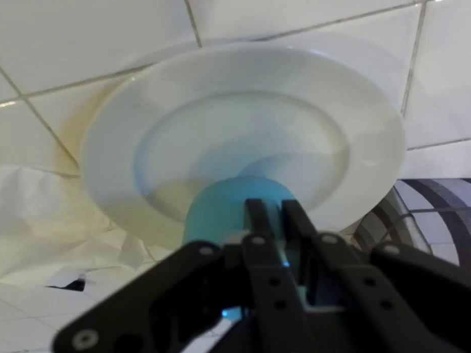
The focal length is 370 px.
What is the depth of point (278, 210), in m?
0.185
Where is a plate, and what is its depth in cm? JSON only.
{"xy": [258, 109], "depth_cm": 21.9}
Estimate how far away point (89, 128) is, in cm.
21.2
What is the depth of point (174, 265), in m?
0.112
